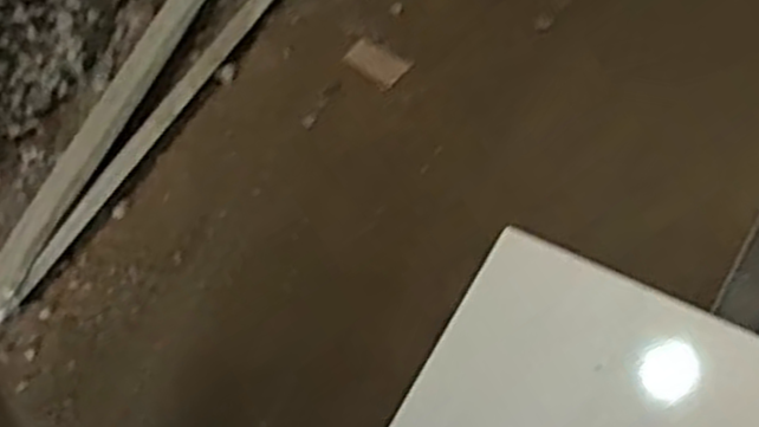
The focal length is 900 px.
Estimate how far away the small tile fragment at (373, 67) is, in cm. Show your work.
Edges: (351, 46), (401, 79)
Physical size ≈ 6.8 cm
Apparent size = √((401 - 351)² + (79 - 46)²) = 60 px
Distance = focal length · physical size / apparent size = 900 · 6.8 / 60 = 102.0 cm
